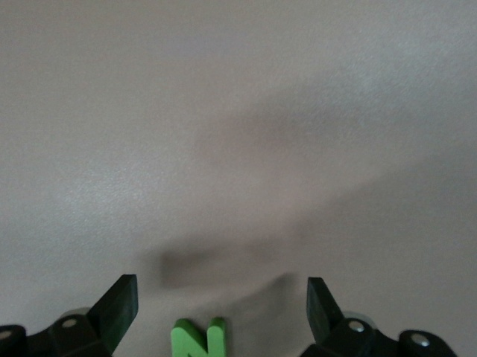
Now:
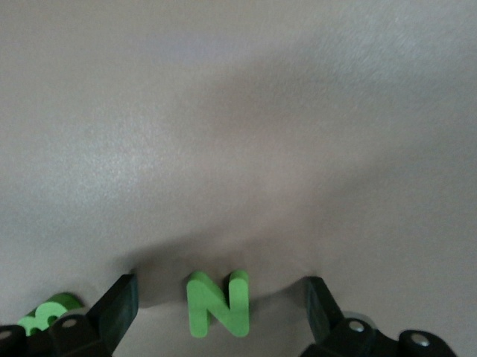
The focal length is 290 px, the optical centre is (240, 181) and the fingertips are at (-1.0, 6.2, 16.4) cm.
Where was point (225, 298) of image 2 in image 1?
[204, 344]
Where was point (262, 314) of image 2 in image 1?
[238, 353]
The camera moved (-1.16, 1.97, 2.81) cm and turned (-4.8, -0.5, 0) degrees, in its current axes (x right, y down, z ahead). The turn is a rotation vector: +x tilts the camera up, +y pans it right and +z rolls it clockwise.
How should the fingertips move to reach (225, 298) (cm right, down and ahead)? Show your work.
In image 1: (204, 344)
Lens distortion: small
Without the rotation = (204, 344) rotated by (4.8, 0.5, 0) degrees = (208, 313)
Disparity in x = 208 - 225 = -17 px
Pixels from centre = 208 - 240 = -32 px
Depth = (focal length · move right - pixels from centre · move ahead) / disparity = (290 · (-1.16) - (-32) · 2.81) / (-17) = (-336.4 - (-89.92)) / (-17) = -246.48 / (-17) = 14.5 cm
Right of the camera = (x - centre x) · depth / focal length = (225 - 240) · 14.5 / 290 = -0.8 cm
Down from the camera = (y - centre y) · depth / focal length = (298 - 181) · 14.5 / 290 = 5.8 cm
Offset = (right, down, depth) - fingertips = (-0.8, 5.8, 14.5) - (-1.0, 6.2, 16.4) = (0.2, -0.4, -1.9) cm
Would closing now pinch that exact spot? yes
